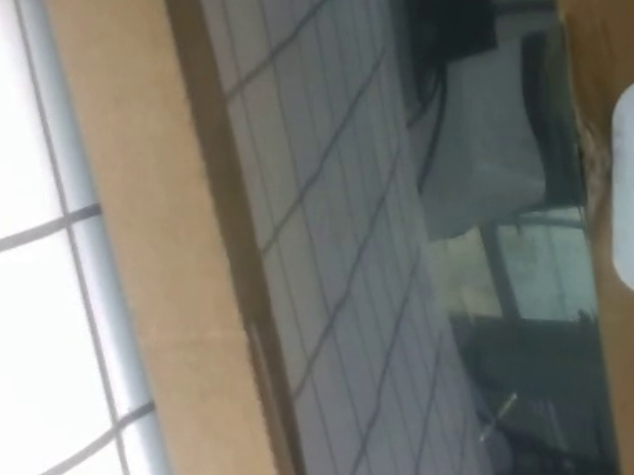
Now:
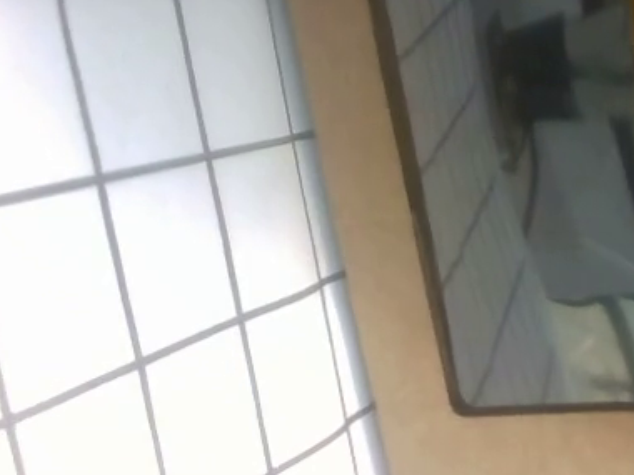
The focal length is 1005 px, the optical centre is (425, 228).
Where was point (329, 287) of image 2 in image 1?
[132, 428]
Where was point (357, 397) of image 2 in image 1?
out of view
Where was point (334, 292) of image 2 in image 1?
[141, 433]
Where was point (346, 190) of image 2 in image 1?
[149, 295]
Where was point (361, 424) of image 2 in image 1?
out of view
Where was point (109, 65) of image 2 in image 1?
out of view
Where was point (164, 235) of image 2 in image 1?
out of view
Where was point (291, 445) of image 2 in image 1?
out of view
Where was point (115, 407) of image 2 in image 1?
out of view
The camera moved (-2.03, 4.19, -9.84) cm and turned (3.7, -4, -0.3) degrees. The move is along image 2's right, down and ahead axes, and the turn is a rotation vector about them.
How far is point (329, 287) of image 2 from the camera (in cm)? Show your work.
Same point in image 1: (132, 428)
Lens distortion: small
Corrected for the turn = (132, 428) rotated by (-3.7, 4, 0.3) degrees = (202, 491)
Disparity in y = 491 - 287 = 204 px
Pixels from centre = 491 - 228 = 263 px
Depth = (focal length * move down - pixels from centre * move ahead) / disparity = (1005 * 4.19 - 263 * (-9.84)) / 204 = (4210.95 - (-2587.92)) / 204 = 6798.87 / 204 = 33.3 cm
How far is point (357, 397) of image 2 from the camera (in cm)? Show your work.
Same point in image 1: out of view, so can't triangulate
Estimated depth: about 34.4 cm
